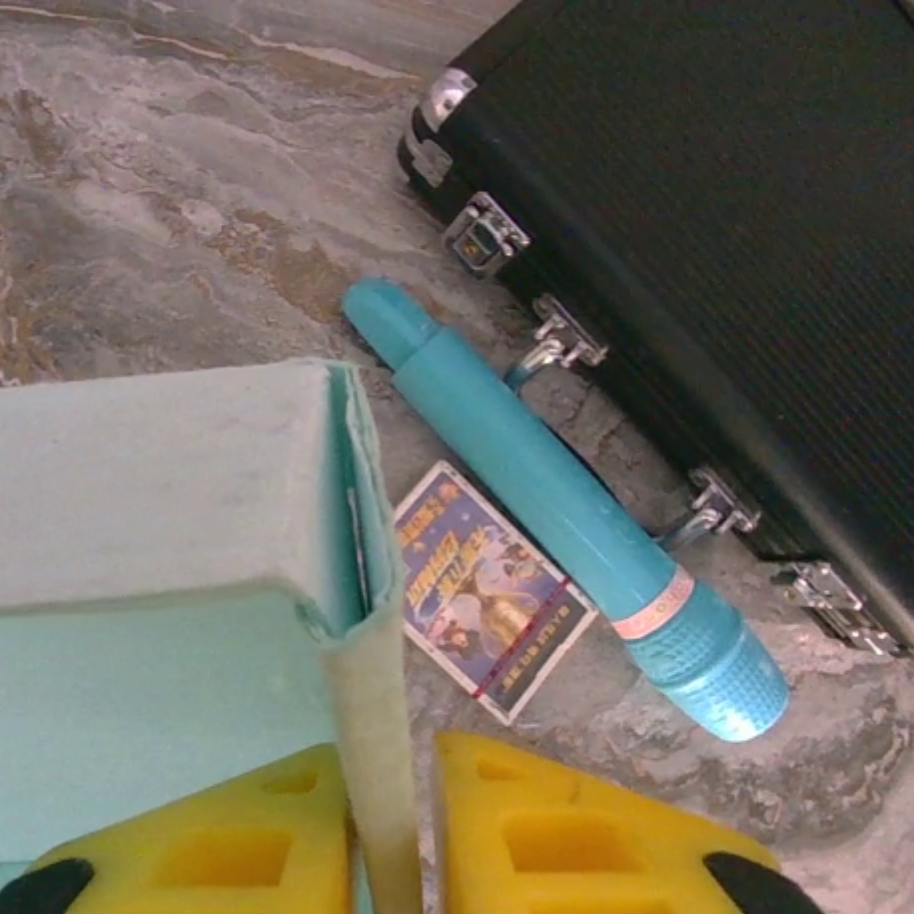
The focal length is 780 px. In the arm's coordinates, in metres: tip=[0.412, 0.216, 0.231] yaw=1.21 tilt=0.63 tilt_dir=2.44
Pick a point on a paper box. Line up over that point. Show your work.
Paper box: pixel (10, 579)
Going straight down, the gripper lands at: (400, 774)
Gap right in the image ≈ -0.036 m
Gap up in the image ≈ 0.023 m
Image right, in the arm's axes = (cos(yaw), sin(yaw)) = (cos(1.21), sin(1.21)) = (0.353, 0.936)
Image up, in the arm's axes = (-sin(yaw), cos(yaw)) = (-0.936, 0.353)
Move = gap right * image right + gap up * image up = -0.036 * (0.353, 0.936) + 0.023 * (-0.936, 0.353) = (-0.034, -0.026) m
Goal = tip + move = (0.412, 0.216) + (-0.034, -0.026) = (0.378, 0.190) m
Length of the move = sqrt((-0.034)^2 + (-0.026)^2) = 0.043 m
Already lined up (within 0.02 m)? 0.043 >= 0.02, so no
